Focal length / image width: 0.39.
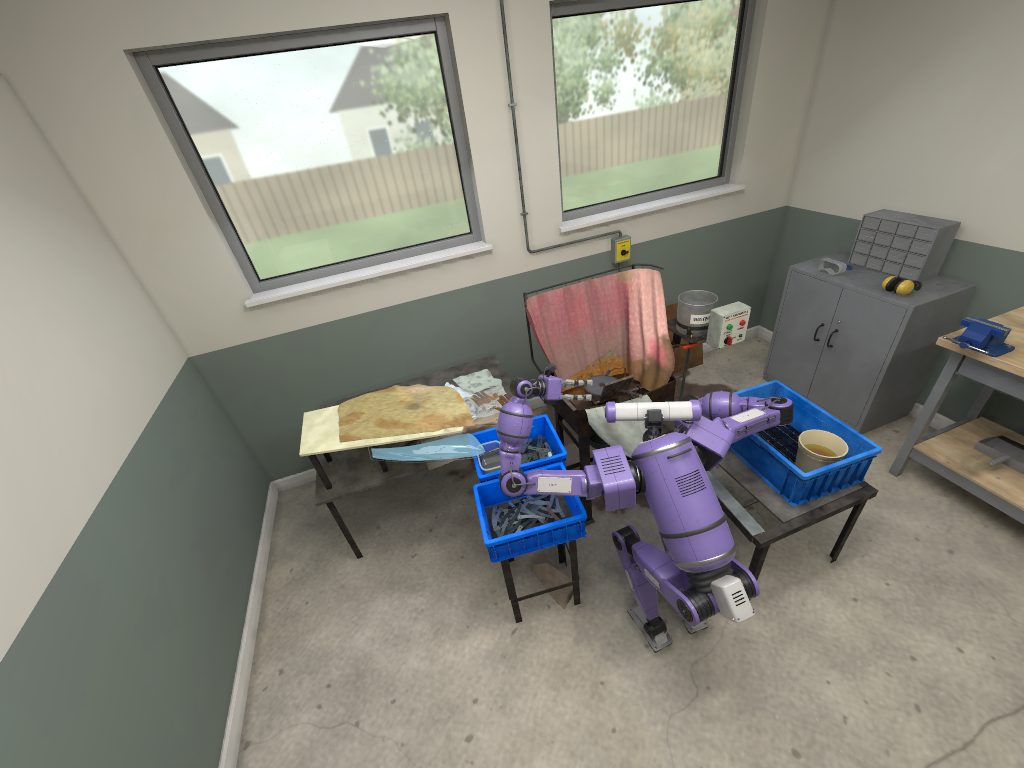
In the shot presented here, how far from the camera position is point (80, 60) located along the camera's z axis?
5.467 feet

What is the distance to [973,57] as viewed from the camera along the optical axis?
204.7 cm

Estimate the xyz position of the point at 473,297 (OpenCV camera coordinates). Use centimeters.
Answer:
(-24.6, -55.3, 271.6)

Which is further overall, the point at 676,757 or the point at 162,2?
the point at 162,2

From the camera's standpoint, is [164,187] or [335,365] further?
[335,365]

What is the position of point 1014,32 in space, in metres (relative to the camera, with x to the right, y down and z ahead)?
(2.255, -1.577, 1.906)

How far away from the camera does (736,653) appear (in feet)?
5.911

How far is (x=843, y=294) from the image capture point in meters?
2.498

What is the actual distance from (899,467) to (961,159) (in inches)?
64.69

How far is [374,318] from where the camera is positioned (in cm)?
257.2

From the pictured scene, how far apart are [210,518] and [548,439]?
5.589 ft

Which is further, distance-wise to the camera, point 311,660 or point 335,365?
point 335,365

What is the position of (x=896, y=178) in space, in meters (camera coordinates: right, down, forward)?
(2.245, -1.200, 2.481)

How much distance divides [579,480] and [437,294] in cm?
159.2

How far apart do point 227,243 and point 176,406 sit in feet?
2.834

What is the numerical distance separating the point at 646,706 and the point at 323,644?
149.4 centimetres

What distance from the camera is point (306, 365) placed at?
2.578m

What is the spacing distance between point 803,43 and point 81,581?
14.123ft

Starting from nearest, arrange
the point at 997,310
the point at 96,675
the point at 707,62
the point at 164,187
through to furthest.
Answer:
the point at 96,675 < the point at 164,187 < the point at 997,310 < the point at 707,62

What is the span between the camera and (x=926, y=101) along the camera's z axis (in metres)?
2.256

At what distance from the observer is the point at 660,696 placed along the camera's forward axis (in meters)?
1.713

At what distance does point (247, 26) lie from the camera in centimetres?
177.2

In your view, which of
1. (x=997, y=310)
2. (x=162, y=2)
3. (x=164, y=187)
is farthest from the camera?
(x=997, y=310)
